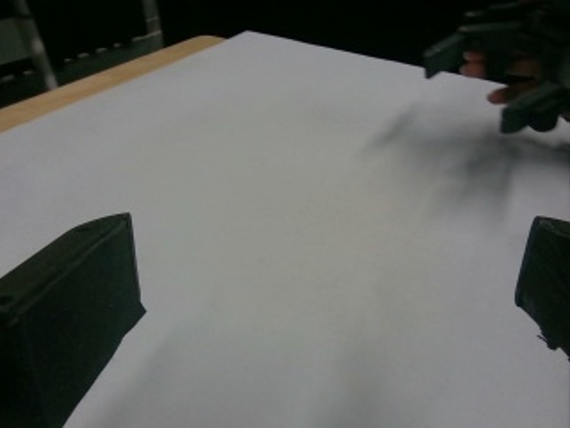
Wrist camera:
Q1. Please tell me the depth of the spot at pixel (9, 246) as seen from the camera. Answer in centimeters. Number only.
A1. 27.0

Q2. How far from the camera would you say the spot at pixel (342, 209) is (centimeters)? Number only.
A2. 31.2

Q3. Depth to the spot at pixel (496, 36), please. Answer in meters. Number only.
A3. 0.315

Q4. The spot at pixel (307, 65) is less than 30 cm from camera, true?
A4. No.

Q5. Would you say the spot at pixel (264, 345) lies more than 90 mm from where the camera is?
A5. Yes.

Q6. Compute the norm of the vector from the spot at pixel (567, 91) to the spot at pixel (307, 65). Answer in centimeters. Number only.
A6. 36.2

